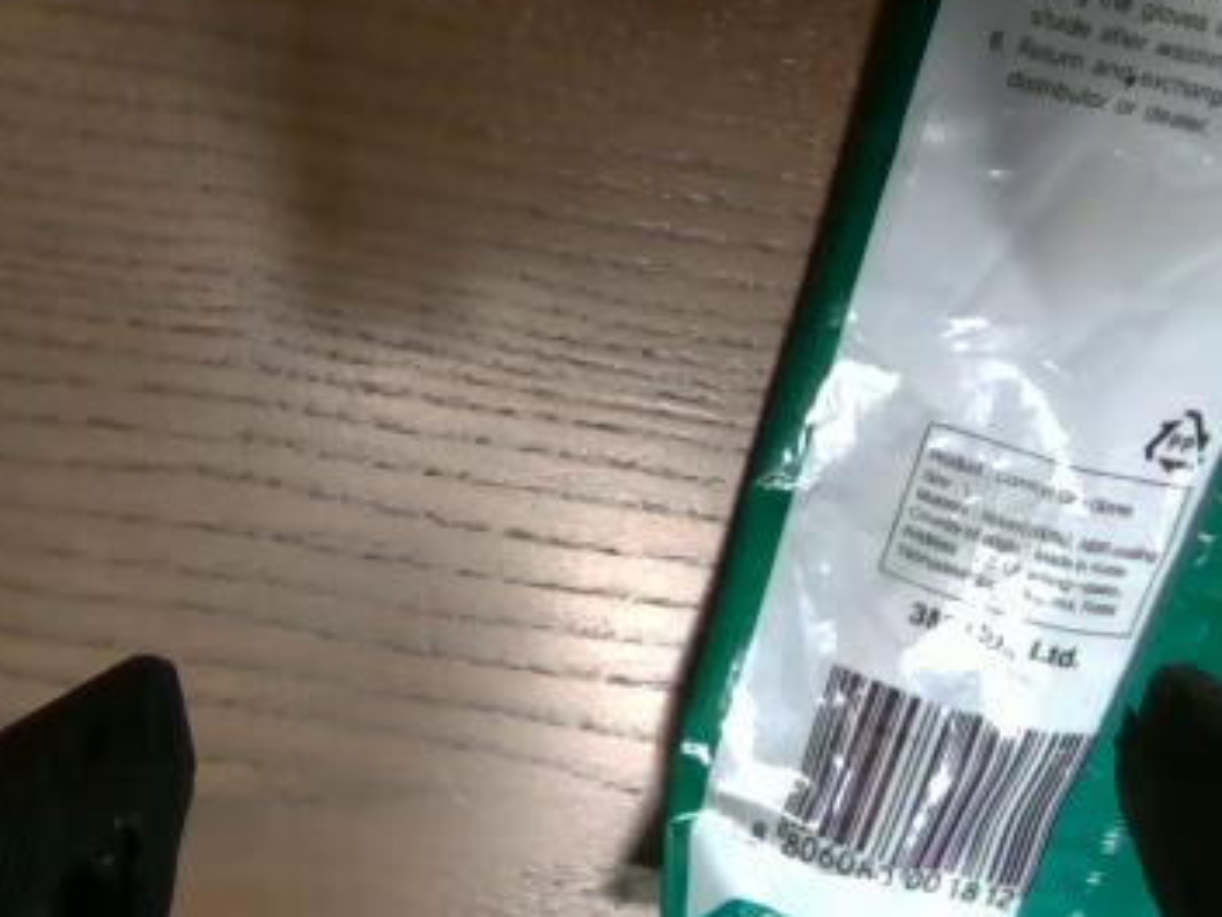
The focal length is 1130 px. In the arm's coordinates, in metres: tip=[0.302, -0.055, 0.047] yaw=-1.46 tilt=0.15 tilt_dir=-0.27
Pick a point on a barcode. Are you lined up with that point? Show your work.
Barcode: pixel (932, 793)
Where the gripper would land: (620, 456)
Offset right in the image: about 0.041 m
Offset up in the image: about -0.045 m
Image right, in the arm's axes = (cos(yaw), sin(yaw)) = (cos(-1.46), sin(-1.46)) = (0.111, -0.994)
Image up, in the arm's axes = (-sin(yaw), cos(yaw)) = (0.994, 0.111)
Move = offset right * image right + offset up * image up = 0.041 * (0.111, -0.994) + (-0.045) * (0.994, 0.111) = (-0.040, -0.046) m
Target = tip + move = (0.302, -0.055) + (-0.040, -0.046) = (0.262, -0.101) m
Distance to move = sqrt((-0.040)^2 + (-0.046)^2) = 0.061 m
Lined up (within 0.02 m)? 0.061 >= 0.02, so no
